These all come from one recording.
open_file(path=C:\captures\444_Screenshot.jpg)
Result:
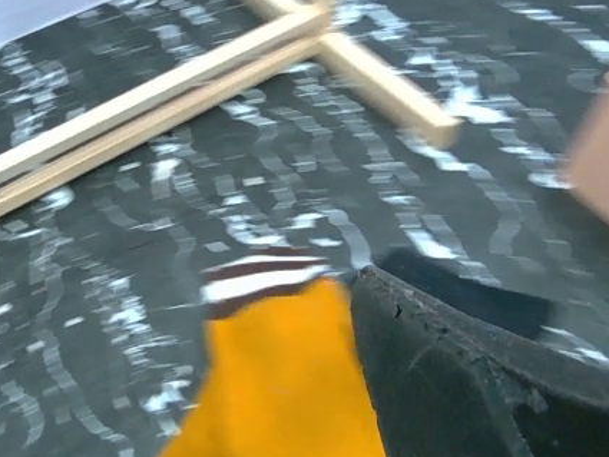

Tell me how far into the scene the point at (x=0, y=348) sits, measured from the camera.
It's roughly 13.7 inches from the lens.
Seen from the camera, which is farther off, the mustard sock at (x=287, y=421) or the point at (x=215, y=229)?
It's the point at (x=215, y=229).
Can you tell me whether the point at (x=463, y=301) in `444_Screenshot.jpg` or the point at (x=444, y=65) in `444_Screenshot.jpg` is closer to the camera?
Looks like the point at (x=463, y=301) in `444_Screenshot.jpg`.
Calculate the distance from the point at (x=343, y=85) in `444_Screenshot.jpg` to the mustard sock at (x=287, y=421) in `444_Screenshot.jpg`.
My estimate is 11.3 inches.
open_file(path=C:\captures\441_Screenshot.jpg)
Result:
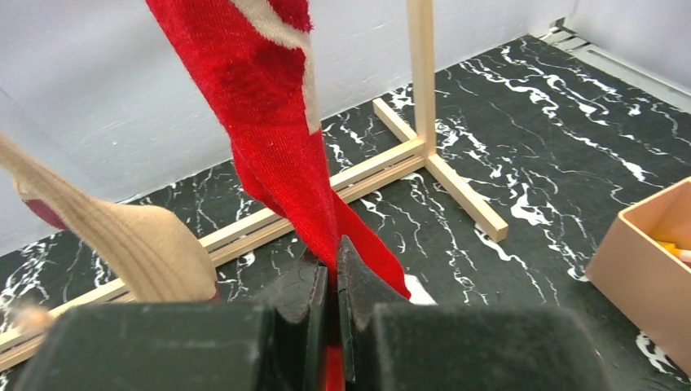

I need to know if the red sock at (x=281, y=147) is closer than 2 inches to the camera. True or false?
False.
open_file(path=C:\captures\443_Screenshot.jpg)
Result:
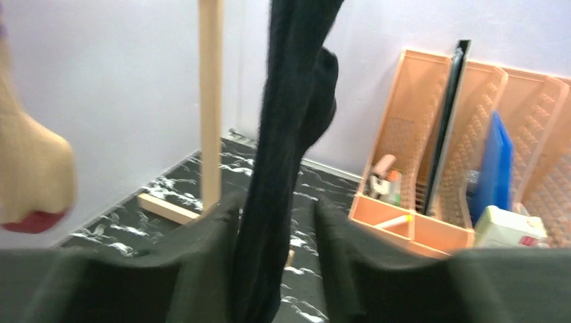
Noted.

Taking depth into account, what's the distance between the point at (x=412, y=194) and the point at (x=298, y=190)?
Around 8.4 inches.
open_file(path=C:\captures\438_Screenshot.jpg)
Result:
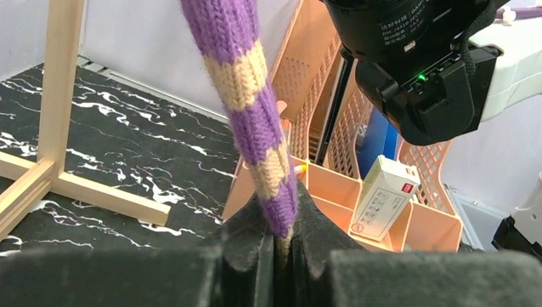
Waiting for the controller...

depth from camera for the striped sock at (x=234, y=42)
Somewhere near 2.5 inches.
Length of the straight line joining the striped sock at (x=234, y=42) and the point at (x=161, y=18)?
approx 27.2 inches
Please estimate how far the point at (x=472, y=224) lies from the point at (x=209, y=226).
Around 21.3 inches.
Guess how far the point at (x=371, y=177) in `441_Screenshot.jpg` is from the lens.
It's roughly 16.2 inches from the lens.
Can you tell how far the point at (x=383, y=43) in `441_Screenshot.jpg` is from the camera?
Roughly 20.1 inches from the viewpoint.
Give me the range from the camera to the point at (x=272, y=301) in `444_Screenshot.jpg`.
13.1 inches from the camera.
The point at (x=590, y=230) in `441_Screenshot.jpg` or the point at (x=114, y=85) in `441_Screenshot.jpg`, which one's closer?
It looks like the point at (x=590, y=230) in `441_Screenshot.jpg` is nearer.
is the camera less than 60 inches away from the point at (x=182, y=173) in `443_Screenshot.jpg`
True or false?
True.
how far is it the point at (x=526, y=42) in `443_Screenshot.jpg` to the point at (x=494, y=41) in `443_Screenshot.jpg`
Approximately 1.8 inches.
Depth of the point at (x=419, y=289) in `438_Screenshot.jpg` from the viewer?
Its depth is about 1.2 inches.
